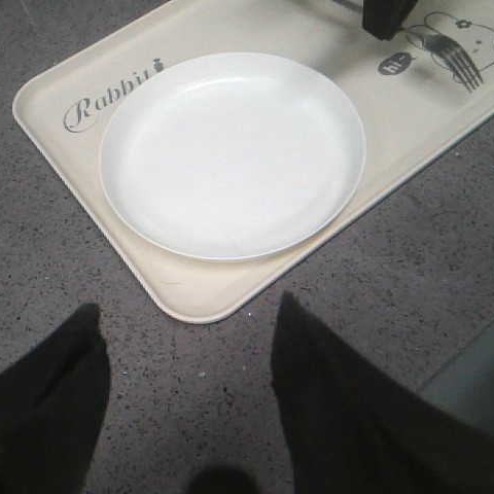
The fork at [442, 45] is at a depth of 39 cm.
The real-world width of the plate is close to 18 cm.
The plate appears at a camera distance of 36 cm.
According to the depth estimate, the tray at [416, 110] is 37 cm from the camera.
